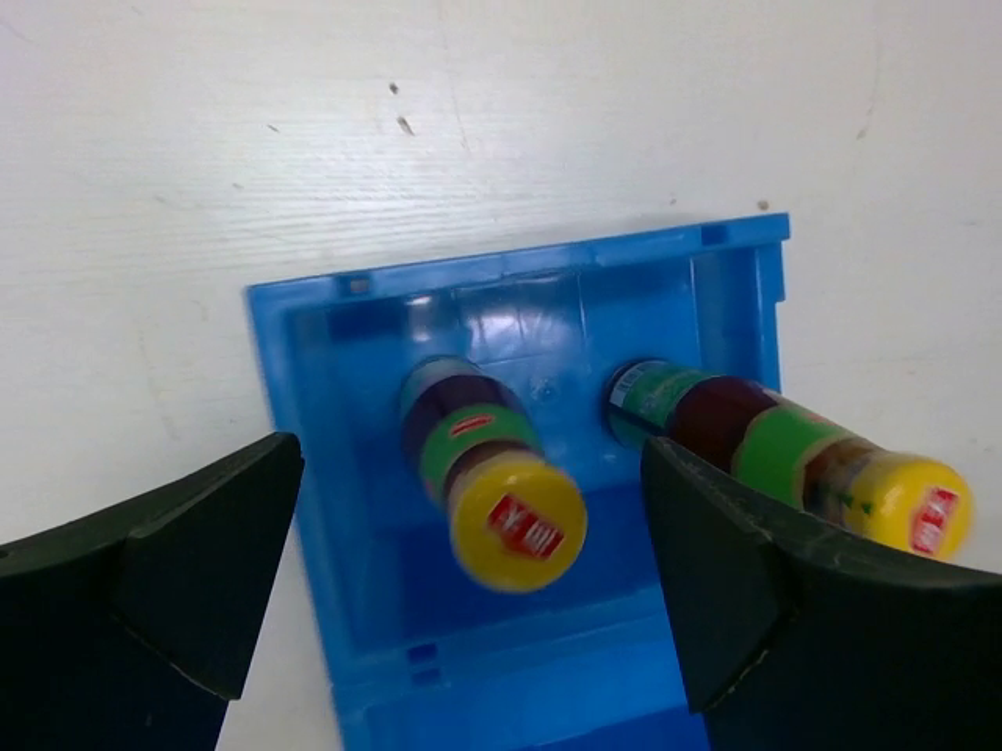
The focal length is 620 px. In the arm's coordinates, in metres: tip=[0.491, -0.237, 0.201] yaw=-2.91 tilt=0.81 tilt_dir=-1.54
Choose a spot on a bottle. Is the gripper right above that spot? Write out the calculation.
Bottle: pixel (905, 501)
Where the gripper would land: (439, 416)
Error right in the image ≈ 0.118 m
Error up in the image ≈ -0.018 m
Image right, in the arm's axes = (cos(yaw), sin(yaw)) = (cos(-2.91), sin(-2.91)) = (-0.973, -0.230)
Image up, in the arm's axes = (-sin(yaw), cos(yaw)) = (0.230, -0.973)
Move = error right * image right + error up * image up = 0.118 * (-0.973, -0.230) + (-0.018) * (0.230, -0.973) = (-0.119, -0.010) m
New position = tip + move = (0.491, -0.237) + (-0.119, -0.010) = (0.372, -0.247) m
Distance to move = sqrt((-0.119)^2 + (-0.010)^2) = 0.119 m
Lined up (within 0.02 m)? 0.119 >= 0.02, so no
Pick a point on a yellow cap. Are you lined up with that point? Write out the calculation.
Yellow cap: pixel (517, 509)
Where the gripper would land: (439, 416)
Error right in the image ≈ 0.010 m
Error up in the image ≈ -0.014 m
Image right, in the arm's axes = (cos(yaw), sin(yaw)) = (cos(-2.91), sin(-2.91)) = (-0.973, -0.230)
Image up, in the arm's axes = (-sin(yaw), cos(yaw)) = (0.230, -0.973)
Move = error right * image right + error up * image up = 0.010 * (-0.973, -0.230) + (-0.014) * (0.230, -0.973) = (-0.013, 0.011) m
New position = tip + move = (0.491, -0.237) + (-0.013, 0.011) = (0.478, -0.226) m
Distance to move = sqrt((-0.013)^2 + 0.011^2) = 0.017 m
Lined up (within 0.02 m)? 0.017 < 0.02, so yes
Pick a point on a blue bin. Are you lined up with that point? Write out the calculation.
Blue bin: pixel (443, 664)
Where the gripper would land: (439, 416)
Error right in the image ≈ 0.004 m
Error up in the image ≈ -0.102 m
Image right, in the arm's axes = (cos(yaw), sin(yaw)) = (cos(-2.91), sin(-2.91)) = (-0.973, -0.230)
Image up, in the arm's axes = (-sin(yaw), cos(yaw)) = (0.230, -0.973)
Move = error right * image right + error up * image up = 0.004 * (-0.973, -0.230) + (-0.102) * (0.230, -0.973) = (-0.027, 0.098) m
New position = tip + move = (0.491, -0.237) + (-0.027, 0.098) = (0.464, -0.139) m
Distance to move = sqrt((-0.027)^2 + 0.098^2) = 0.102 m
Lined up (within 0.02 m)? 0.102 >= 0.02, so no
